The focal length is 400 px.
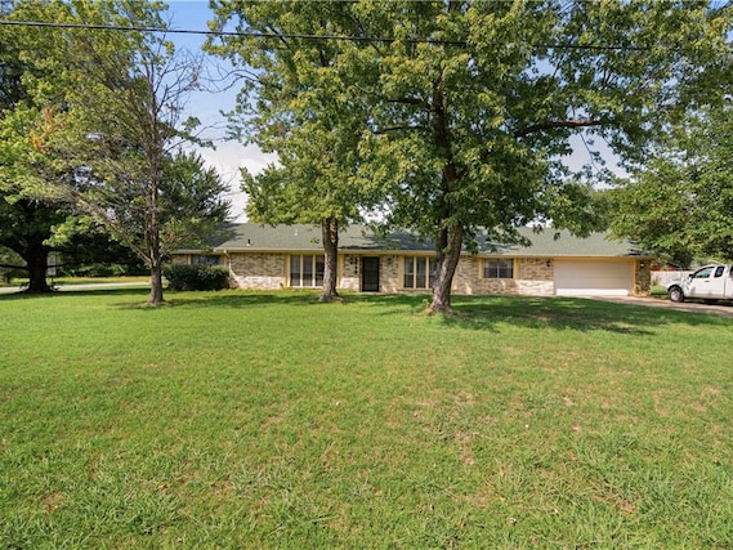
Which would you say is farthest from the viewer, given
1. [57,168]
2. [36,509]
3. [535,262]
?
[535,262]

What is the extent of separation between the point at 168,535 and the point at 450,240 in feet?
29.5

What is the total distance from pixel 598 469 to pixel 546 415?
2.91ft

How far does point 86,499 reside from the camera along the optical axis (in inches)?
113

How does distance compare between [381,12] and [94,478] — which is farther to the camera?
[381,12]

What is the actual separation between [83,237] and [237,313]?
14.0 meters

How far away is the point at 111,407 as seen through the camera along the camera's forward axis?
4191 mm

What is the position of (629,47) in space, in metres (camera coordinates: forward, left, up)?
(7.17, -4.88, 4.23)

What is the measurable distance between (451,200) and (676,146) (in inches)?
561

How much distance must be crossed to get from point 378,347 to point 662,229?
1710cm

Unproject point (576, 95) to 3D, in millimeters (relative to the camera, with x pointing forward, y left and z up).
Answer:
(7890, -4272, 3636)

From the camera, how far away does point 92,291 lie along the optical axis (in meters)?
20.1

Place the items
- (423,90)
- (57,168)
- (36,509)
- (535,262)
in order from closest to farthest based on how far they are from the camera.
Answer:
(36,509), (423,90), (57,168), (535,262)

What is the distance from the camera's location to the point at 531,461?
10.8 feet

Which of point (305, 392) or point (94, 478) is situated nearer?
point (94, 478)

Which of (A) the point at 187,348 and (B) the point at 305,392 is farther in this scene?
(A) the point at 187,348

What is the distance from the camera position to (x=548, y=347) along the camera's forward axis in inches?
265

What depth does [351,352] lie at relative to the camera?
635 cm

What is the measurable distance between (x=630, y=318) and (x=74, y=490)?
11.7 m

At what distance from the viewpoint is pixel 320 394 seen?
15.0 ft

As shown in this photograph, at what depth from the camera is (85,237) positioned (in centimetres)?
1997

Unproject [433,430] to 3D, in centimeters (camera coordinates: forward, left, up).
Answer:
(379, -65, -150)

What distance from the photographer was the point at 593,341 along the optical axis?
282 inches
